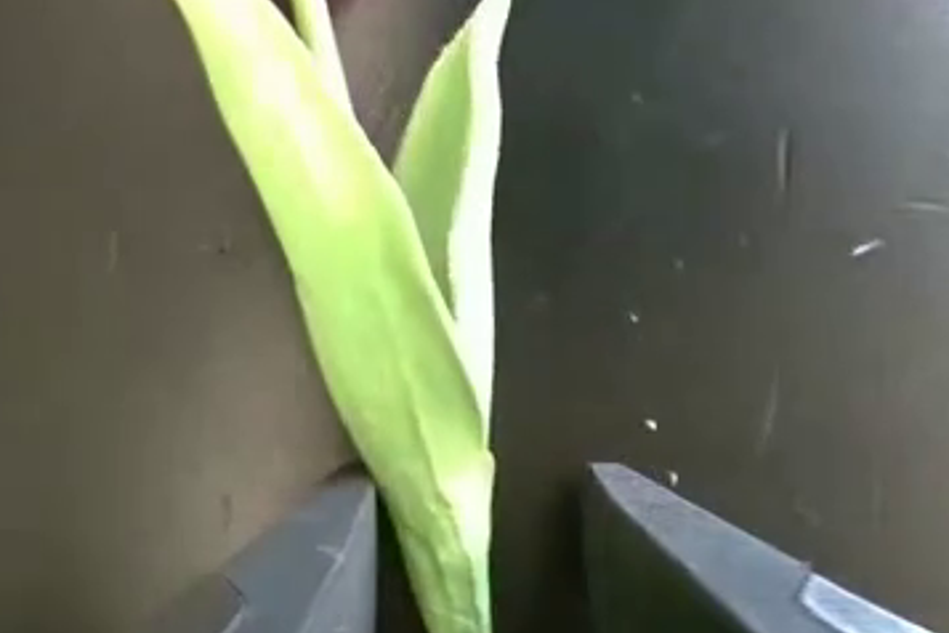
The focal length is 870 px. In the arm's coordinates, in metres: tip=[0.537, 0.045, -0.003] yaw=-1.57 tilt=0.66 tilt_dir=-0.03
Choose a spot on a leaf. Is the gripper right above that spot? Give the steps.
Leaf: pixel (421, 490)
Spot straight below the gripper: (501, 507)
Offset right in the image: about -0.010 m
Offset up in the image: about 0.001 m
Image right, in the arm's axes = (cos(yaw), sin(yaw)) = (cos(-1.57), sin(-1.57)) = (0.001, -1.000)
Image up, in the arm's axes = (-sin(yaw), cos(yaw)) = (1.000, 0.001)
Move = offset right * image right + offset up * image up = -0.010 * (0.001, -1.000) + 0.001 * (1.000, 0.001) = (0.001, 0.010) m
New position = tip + move = (0.537, 0.045) + (0.001, 0.010) = (0.538, 0.055) m
Distance to move = sqrt(0.001^2 + 0.010^2) = 0.010 m
Lined up (within 0.02 m)? 0.010 < 0.02, so yes
